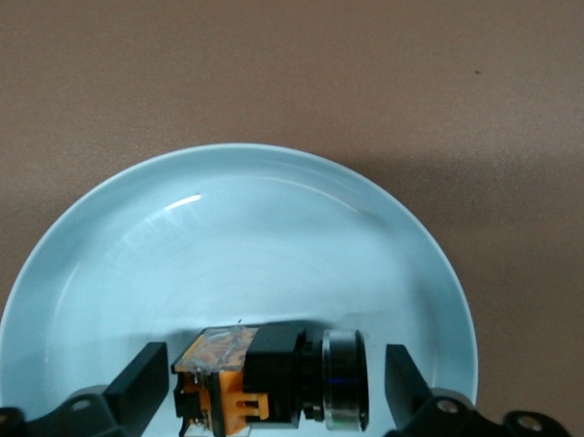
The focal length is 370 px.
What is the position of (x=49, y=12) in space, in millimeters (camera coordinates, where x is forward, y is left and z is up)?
(149, 95, 81)

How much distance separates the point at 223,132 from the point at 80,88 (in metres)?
0.059

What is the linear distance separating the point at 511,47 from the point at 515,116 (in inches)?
1.13

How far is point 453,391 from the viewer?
0.498 feet

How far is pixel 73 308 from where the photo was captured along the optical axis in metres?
0.152

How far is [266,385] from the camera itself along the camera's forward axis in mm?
126

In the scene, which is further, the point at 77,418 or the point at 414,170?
the point at 414,170

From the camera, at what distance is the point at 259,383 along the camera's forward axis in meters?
0.126

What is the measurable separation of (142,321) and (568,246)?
0.189m

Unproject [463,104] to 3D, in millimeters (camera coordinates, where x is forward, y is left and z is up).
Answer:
(156, -72, 48)

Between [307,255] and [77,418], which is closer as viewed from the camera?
[77,418]

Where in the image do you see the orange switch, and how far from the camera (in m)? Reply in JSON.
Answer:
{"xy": [268, 385], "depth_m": 0.126}

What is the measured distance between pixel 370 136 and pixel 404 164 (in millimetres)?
19

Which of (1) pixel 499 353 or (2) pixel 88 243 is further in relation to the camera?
(1) pixel 499 353

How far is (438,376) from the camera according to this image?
0.155m

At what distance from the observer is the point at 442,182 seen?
0.523ft

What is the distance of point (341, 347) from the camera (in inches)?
5.31

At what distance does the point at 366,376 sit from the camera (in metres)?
0.132
